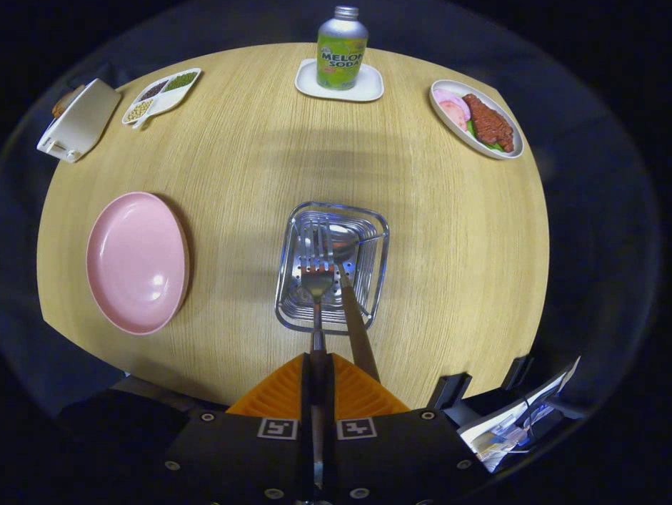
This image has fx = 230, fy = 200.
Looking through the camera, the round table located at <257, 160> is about 26.7 cm away.
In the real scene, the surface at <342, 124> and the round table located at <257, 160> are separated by 12.9 cm, point to point.
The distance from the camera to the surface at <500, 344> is 28.7 cm.
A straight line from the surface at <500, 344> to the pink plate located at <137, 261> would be 57.4 cm long.
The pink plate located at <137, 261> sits 23.7 cm from the camera.
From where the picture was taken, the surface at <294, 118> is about 27.2 cm away.
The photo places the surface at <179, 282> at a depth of 24.1 cm.
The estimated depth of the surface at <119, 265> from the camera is 23.2 cm.
